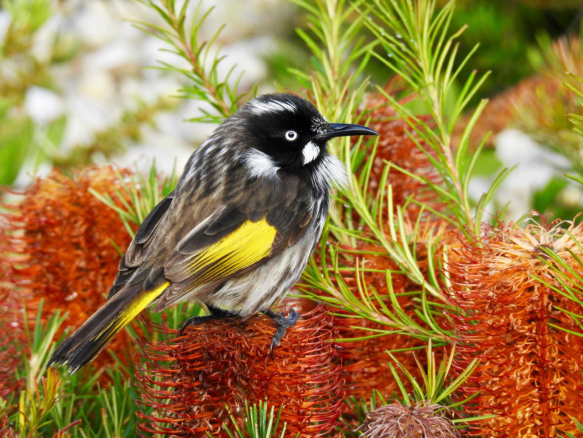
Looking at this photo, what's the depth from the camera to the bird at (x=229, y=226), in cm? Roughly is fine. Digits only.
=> 32
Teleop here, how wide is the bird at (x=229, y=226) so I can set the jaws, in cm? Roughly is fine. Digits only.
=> 7
